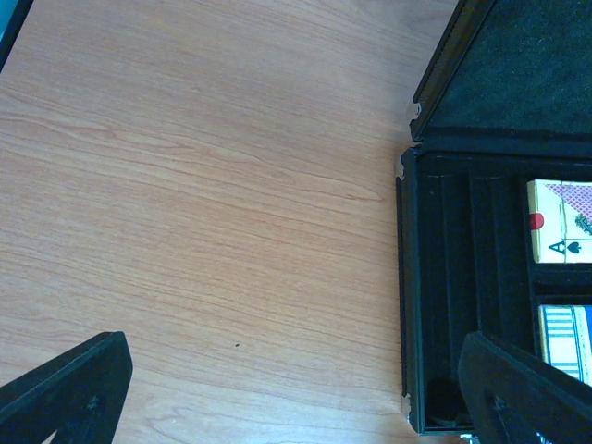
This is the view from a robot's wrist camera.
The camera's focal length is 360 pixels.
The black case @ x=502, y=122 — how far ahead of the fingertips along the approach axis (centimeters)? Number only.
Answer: 20.0
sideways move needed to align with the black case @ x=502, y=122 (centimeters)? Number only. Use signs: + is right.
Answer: 15.3
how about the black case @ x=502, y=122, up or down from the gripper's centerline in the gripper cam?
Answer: up
